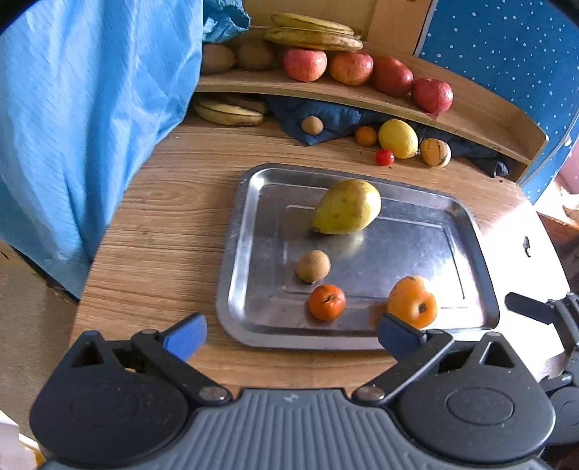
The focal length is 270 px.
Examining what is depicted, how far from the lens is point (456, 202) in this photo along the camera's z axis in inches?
12.46

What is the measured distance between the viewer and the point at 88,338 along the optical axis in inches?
2.91

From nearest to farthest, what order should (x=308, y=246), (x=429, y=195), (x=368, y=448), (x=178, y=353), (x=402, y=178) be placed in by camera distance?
(x=368, y=448), (x=178, y=353), (x=308, y=246), (x=429, y=195), (x=402, y=178)

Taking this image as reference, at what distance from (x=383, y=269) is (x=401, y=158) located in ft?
0.650

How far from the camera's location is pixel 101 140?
0.708 ft

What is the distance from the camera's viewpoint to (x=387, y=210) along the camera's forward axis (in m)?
0.305

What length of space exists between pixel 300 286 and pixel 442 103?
1.173 feet

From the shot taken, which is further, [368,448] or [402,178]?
[402,178]

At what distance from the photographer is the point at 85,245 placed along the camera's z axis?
263 millimetres

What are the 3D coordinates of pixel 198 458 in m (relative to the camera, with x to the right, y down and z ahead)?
(-0.018, 0.041, 0.038)

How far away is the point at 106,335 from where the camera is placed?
0.603 feet

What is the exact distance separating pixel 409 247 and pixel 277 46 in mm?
345

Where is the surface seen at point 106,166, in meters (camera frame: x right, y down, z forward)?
(-0.195, -0.087, 0.225)

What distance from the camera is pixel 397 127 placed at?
33.6cm

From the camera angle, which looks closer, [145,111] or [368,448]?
[368,448]

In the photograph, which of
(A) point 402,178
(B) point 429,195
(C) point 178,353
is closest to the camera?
(C) point 178,353

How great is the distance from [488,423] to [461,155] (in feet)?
1.679

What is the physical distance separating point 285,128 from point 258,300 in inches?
10.33

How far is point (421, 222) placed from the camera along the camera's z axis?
0.303 meters

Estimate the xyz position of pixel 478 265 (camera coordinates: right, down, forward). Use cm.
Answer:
(23.4, 2.1, 27.3)

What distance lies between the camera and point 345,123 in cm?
35.8

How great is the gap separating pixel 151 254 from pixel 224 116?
0.231 m
